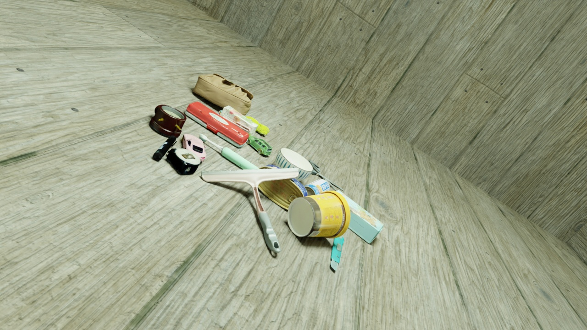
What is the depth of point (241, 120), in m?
1.339
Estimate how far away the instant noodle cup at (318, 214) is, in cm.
101.5
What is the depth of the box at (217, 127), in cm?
127.8
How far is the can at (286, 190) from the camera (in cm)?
108.9
